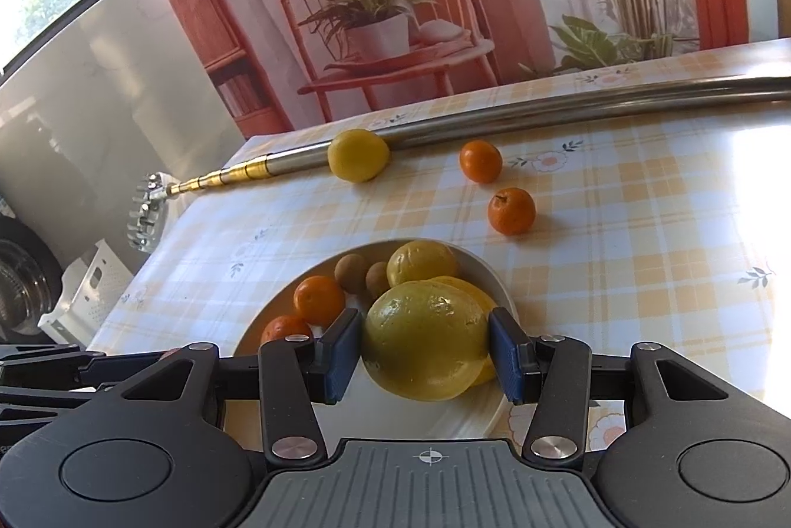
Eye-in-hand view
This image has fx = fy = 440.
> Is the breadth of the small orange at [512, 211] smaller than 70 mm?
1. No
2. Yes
2
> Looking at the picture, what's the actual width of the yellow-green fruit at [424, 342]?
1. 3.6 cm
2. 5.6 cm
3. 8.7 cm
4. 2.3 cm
1
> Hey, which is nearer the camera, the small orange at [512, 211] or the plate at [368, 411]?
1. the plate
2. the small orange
1
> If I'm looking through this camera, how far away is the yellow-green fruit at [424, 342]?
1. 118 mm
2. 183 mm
1
